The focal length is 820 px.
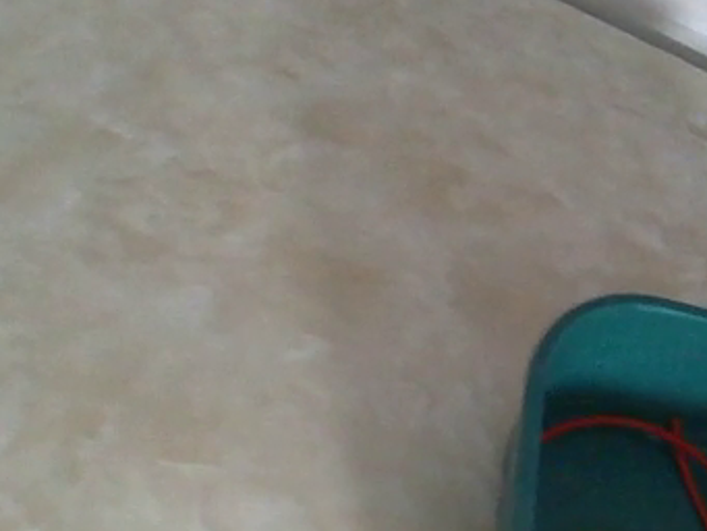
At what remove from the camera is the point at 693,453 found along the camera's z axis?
0.31m

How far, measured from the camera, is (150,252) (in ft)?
1.11

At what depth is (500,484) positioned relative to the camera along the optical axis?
29.9cm

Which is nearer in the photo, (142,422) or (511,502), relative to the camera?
(511,502)

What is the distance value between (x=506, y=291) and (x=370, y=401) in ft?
0.28

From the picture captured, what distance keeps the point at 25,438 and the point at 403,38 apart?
28.4cm

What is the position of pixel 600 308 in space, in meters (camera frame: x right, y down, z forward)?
(0.084, 0.014, 0.272)

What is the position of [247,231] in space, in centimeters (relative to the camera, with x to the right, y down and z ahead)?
(-4.4, -1.4, 35.3)

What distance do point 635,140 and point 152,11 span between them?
260 mm

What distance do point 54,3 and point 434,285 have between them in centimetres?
23.4

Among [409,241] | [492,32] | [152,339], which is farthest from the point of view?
[492,32]

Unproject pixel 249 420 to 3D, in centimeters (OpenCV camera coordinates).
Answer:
(-3.7, 5.6, 29.9)

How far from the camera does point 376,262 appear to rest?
35.4cm

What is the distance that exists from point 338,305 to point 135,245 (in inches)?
3.33

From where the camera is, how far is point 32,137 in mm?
364

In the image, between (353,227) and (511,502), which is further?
(353,227)

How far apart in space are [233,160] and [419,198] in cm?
8.6

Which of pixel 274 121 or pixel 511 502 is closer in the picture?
pixel 511 502

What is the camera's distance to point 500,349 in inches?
13.26

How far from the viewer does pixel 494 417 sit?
12.44 inches

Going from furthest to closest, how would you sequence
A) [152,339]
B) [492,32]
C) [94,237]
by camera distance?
[492,32] → [94,237] → [152,339]

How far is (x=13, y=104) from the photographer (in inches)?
14.71

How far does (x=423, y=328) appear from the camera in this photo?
336 millimetres
